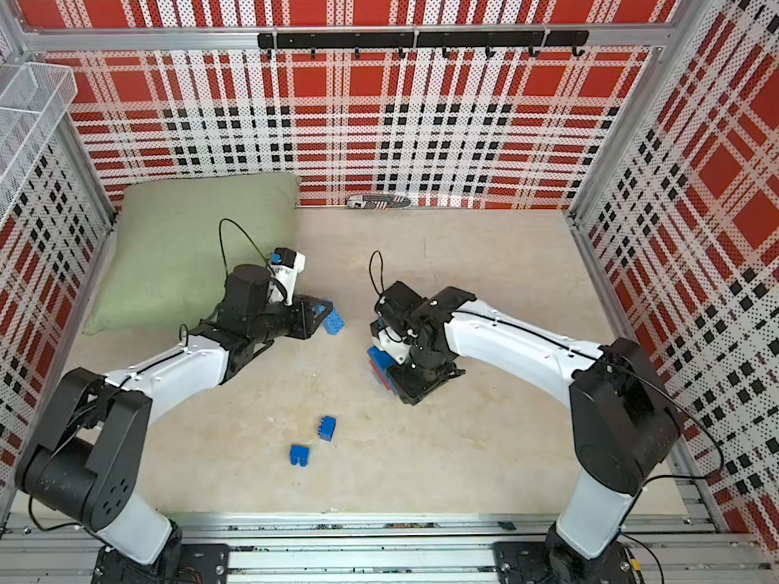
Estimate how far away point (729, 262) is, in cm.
82.2
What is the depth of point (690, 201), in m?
0.909
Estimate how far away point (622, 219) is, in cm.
111.2
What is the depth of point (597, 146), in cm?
113.4
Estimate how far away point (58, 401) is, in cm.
47.7
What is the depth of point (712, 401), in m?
0.862
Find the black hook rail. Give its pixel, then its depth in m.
(268, 40), 0.897 m
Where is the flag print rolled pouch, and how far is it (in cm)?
(359, 200), 123.4 cm
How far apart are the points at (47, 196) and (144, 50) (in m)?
0.362
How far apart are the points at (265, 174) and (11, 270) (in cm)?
56.9
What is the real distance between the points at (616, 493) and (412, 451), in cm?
41.1
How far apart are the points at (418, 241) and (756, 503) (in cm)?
74.2
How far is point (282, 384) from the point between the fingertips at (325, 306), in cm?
18.3
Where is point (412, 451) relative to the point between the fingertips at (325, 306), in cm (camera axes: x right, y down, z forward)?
15.1, 25.1, -2.2
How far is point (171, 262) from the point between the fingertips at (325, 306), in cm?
32.4
